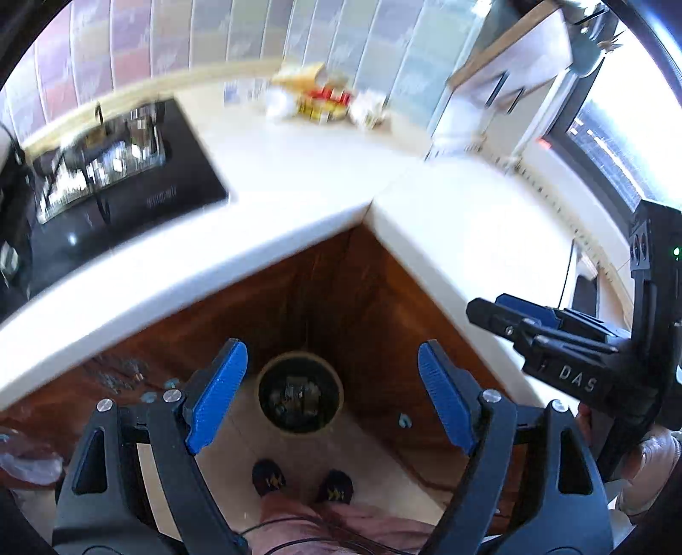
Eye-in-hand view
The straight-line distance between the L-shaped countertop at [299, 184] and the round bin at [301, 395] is 72.8 cm.
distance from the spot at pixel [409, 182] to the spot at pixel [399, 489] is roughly 102.2 cm
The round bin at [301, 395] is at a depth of 81.9 cm.
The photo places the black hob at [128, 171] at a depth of 26.1 cm.
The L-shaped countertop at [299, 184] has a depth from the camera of 32.6 cm.
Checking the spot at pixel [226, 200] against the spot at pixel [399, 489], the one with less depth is the spot at pixel [226, 200].
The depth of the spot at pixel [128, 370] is 28.1 cm.
